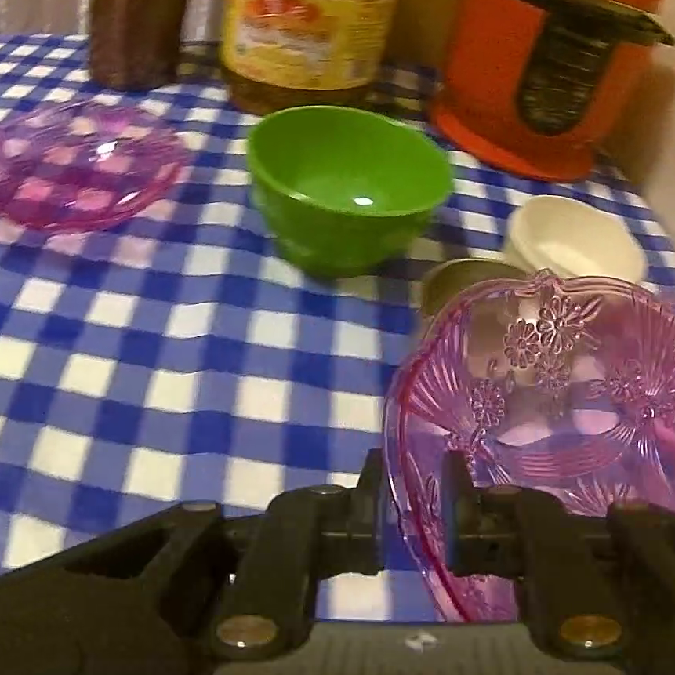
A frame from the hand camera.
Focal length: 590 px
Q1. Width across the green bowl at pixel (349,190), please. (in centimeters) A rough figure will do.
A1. 14 centimeters

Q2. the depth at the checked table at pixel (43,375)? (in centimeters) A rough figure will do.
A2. 29 centimeters

